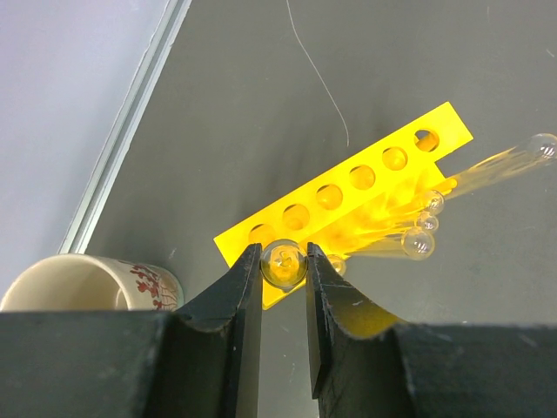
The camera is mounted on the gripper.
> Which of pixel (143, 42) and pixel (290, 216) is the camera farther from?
pixel (143, 42)
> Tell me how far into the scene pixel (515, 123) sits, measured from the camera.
37.8 centimeters
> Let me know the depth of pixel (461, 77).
38.8 centimeters
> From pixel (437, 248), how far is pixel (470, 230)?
4.2 centimeters
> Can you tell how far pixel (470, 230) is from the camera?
36.2 centimeters
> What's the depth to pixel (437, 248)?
35.9 centimeters
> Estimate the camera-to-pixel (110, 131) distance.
40.2 centimeters
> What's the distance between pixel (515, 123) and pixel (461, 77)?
7.9 centimeters
